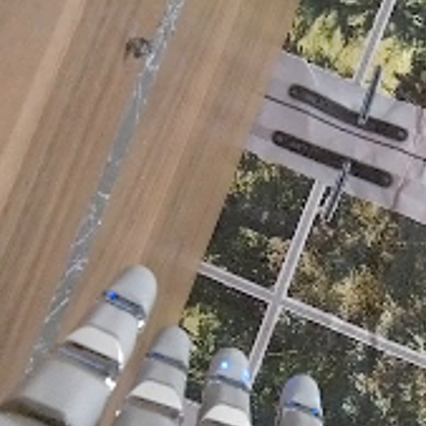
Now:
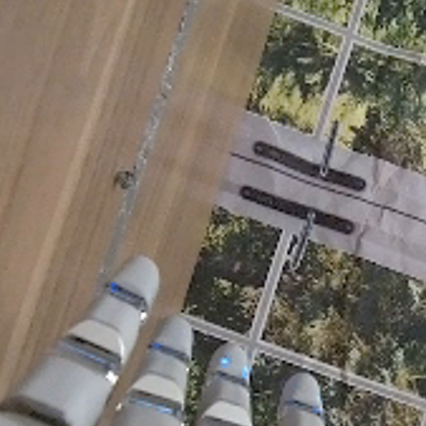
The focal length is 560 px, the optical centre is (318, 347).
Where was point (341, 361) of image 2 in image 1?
[372, 324]
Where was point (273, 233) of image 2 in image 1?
[306, 182]
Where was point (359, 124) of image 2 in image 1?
[403, 71]
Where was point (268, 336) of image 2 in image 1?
[294, 292]
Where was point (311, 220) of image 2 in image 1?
[346, 170]
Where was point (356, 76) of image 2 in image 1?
[403, 20]
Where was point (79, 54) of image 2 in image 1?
out of view
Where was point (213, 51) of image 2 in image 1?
out of view
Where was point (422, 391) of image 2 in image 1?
out of view
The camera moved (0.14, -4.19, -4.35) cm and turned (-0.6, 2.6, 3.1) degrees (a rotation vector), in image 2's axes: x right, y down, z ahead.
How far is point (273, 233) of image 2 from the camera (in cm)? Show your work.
Match in image 1: (306, 182)
Lens distortion: small, but non-square pixels can throw off triangulation
Estimated depth ≈ 58.9 cm
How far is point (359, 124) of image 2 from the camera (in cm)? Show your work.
Match in image 1: (403, 71)
Lens distortion: small, but non-square pixels can throw off triangulation
Estimated depth ≈ 60.2 cm
